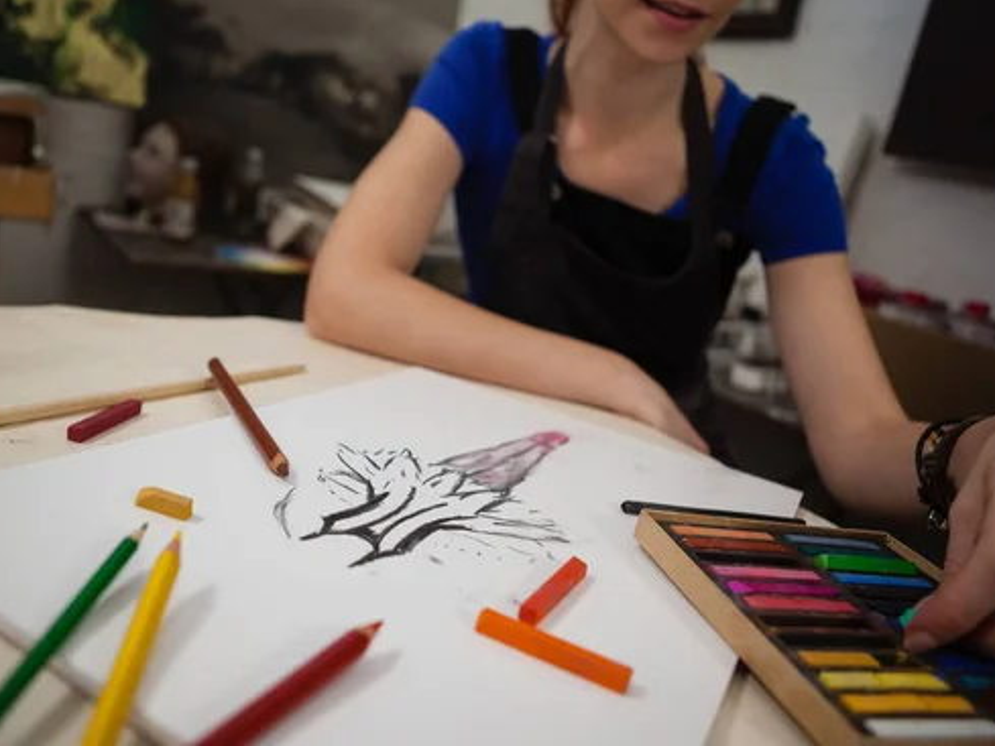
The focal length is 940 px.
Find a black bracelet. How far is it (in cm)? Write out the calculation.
Location: (939, 468)
Opposite edges: (930, 527), (945, 421)
Apparent size = √((945 − 930)² + (527 − 421)²) = 107 px
Actual size ≈ 6.3 cm
Distance = focal length × actual size / apparent size = 940 × 6.3 / 107 = 55.3 cm
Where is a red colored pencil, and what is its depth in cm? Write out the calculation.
Location: (249, 419)
Opposite edges: (212, 360), (285, 476)
Apparent size = √((285 − 212)² + (476 − 360)²) = 137 px
Actual size ≈ 6.8 cm
Distance = focal length × actual size / apparent size = 940 × 6.8 / 137 = 46.7 cm
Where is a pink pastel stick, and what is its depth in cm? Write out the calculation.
Location: (780, 588)
Opposite edges: (729, 586), (837, 590)
Apparent size = √((837 − 729)² + (590 − 586)²) = 108 px
Actual size ≈ 4.5 cm
Distance = focal length × actual size / apparent size = 940 × 4.5 / 108 = 39.2 cm
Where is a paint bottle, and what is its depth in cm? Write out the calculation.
Location: (249, 194)
Opposite edges: (245, 238), (253, 147)
Apparent size = √((253 − 245)² + (238 − 147)²) = 91 px
Actual size ≈ 16.6 cm
Distance = focal length × actual size / apparent size = 940 × 16.6 / 91 = 171.5 cm
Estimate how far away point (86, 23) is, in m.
1.505
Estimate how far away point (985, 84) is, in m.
1.220
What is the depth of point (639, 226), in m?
0.820
